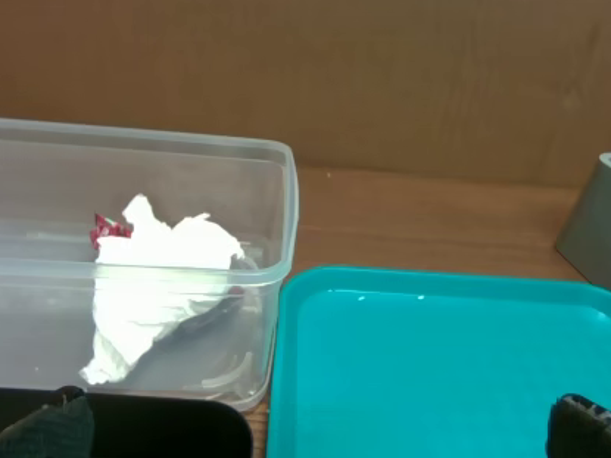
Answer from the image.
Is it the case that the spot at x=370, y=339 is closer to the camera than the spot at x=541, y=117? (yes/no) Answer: Yes.
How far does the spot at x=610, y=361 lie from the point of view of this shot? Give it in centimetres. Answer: Depth: 34.5 cm.
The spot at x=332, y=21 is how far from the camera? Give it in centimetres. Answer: 53.3 cm from the camera.
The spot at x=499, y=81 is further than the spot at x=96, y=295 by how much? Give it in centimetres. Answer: Roughly 27.7 cm farther from the camera.
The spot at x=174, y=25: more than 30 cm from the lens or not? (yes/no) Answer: Yes.
